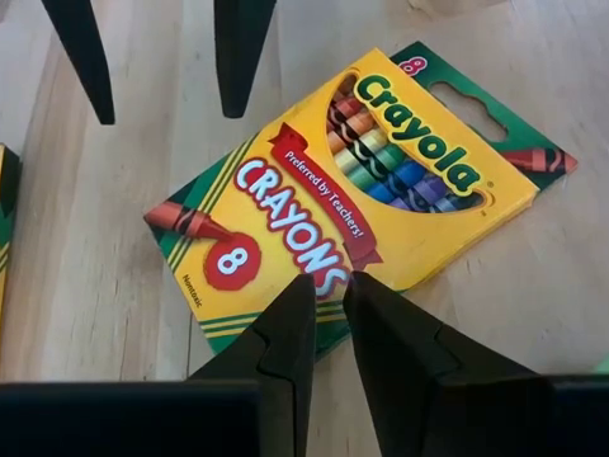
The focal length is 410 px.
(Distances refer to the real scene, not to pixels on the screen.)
Tell me the distance between the spot at (x=84, y=206) and the spot at (x=178, y=45). Reply in plain English.

Roughly 8.2 centimeters in a straight line.

What distance is the spot at (x=109, y=178) from the camera at? Reply in plain English.

The spot at (x=109, y=178) sits about 16.3 centimeters away.

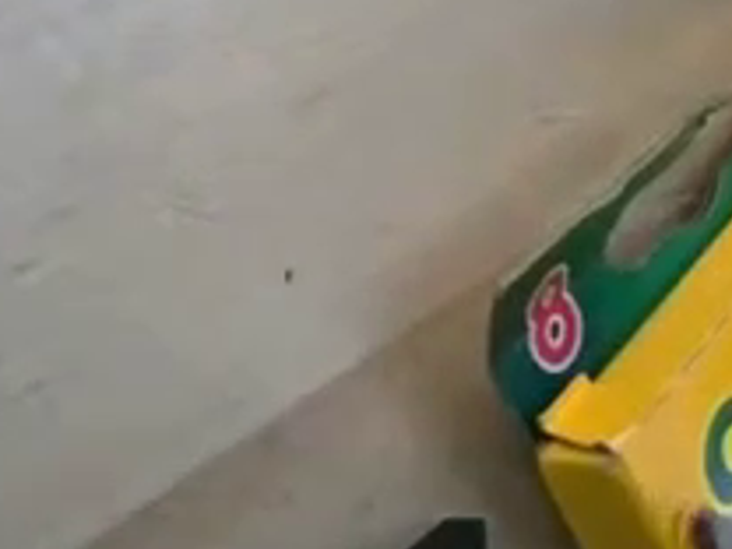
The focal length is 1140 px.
Tell me the distance between the spot at (x=297, y=96) and the spot at (x=346, y=135). Reply in plain English.

Roughly 0.6 centimeters in a straight line.

What distance is the spot at (x=680, y=413) from the camera at? Reply in plain English.

The spot at (x=680, y=413) sits about 10.5 centimeters away.

